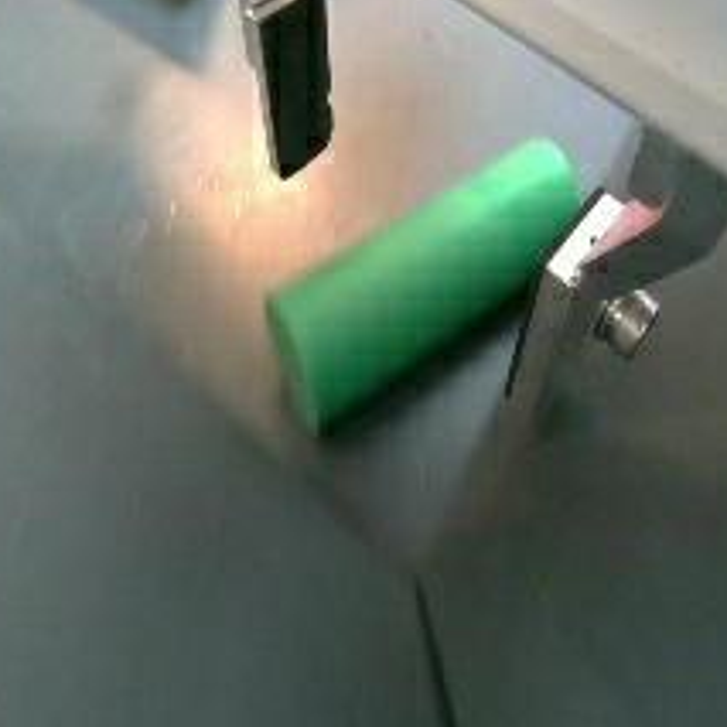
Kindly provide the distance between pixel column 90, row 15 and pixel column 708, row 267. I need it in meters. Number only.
0.285

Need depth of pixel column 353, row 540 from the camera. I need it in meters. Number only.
0.130

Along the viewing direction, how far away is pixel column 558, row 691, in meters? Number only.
0.130

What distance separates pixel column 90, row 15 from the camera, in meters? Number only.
0.257

